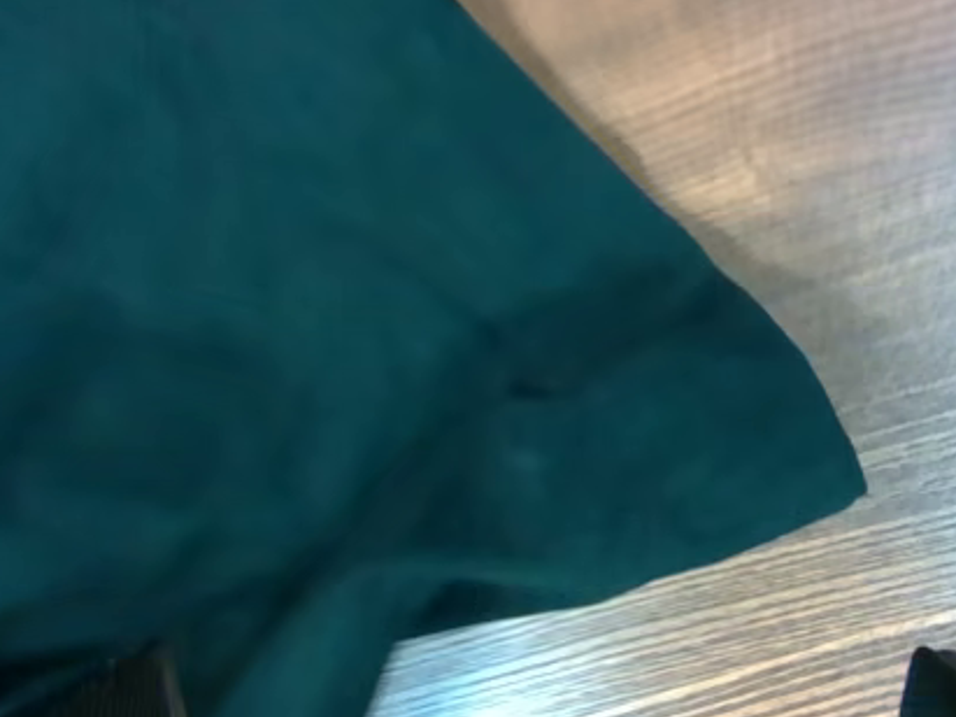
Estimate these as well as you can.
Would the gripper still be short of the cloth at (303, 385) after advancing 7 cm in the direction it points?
Yes
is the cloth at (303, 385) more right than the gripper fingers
No
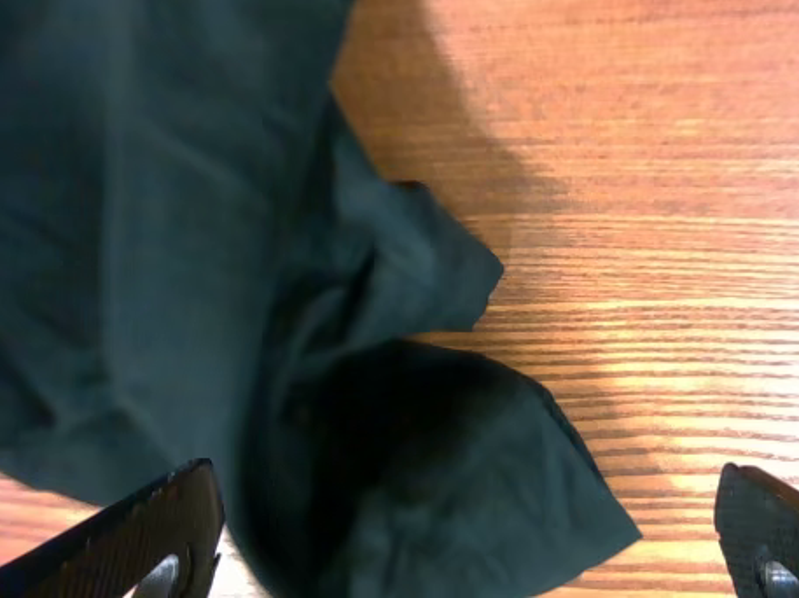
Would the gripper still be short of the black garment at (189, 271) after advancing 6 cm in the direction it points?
Yes
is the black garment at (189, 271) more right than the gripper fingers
No
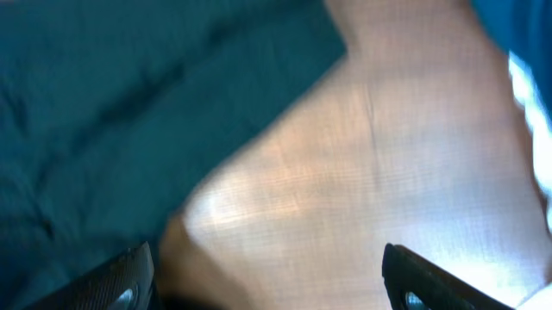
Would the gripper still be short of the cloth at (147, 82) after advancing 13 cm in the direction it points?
Yes
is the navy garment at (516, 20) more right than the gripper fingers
Yes
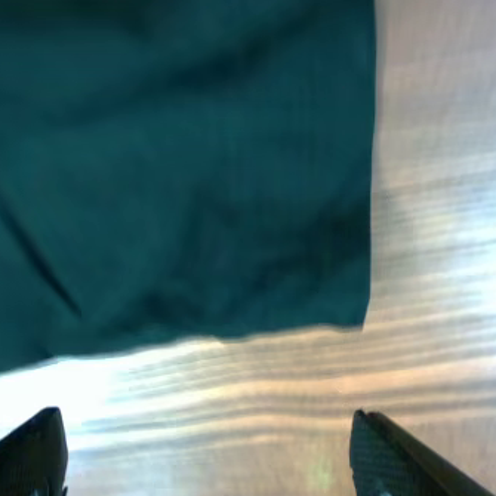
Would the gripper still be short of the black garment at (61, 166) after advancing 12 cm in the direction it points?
Yes
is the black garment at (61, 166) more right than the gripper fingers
No
